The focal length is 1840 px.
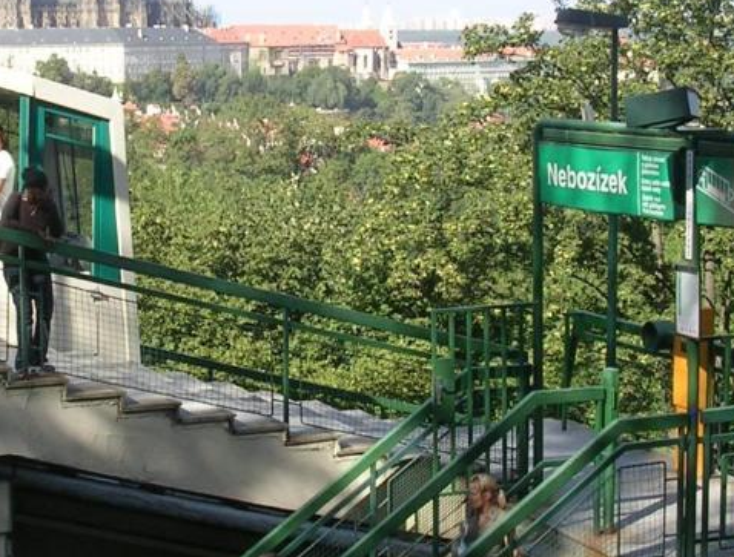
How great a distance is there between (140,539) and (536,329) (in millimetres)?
3486

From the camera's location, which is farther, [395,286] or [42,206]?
[395,286]

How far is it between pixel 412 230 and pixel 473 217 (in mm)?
1071

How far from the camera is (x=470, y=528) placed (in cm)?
992

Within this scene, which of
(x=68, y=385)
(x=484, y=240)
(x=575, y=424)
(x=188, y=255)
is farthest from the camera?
(x=188, y=255)

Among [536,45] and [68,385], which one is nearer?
[68,385]

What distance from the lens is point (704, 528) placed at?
31.7 ft

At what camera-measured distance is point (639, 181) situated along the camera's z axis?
1000 cm

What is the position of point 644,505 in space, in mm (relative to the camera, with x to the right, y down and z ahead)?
(1577, 1295, 10750)

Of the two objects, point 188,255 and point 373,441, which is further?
point 188,255

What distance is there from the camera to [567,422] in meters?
14.2

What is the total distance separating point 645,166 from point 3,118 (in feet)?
19.1

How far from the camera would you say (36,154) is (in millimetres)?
13940

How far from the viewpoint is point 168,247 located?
1711 inches

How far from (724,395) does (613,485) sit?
4.23ft

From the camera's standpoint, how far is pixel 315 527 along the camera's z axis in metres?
11.6

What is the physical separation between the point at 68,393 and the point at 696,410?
12.5 feet

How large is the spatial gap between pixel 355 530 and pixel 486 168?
17.1 metres

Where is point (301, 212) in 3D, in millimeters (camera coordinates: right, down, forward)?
(-1604, -1622, 45322)

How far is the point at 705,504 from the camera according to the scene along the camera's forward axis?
965cm

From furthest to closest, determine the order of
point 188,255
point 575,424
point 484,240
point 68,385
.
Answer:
point 188,255 → point 484,240 → point 575,424 → point 68,385

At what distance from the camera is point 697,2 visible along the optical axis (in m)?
28.3

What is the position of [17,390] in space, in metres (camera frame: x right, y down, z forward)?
(-2.12, 0.68, 11.09)
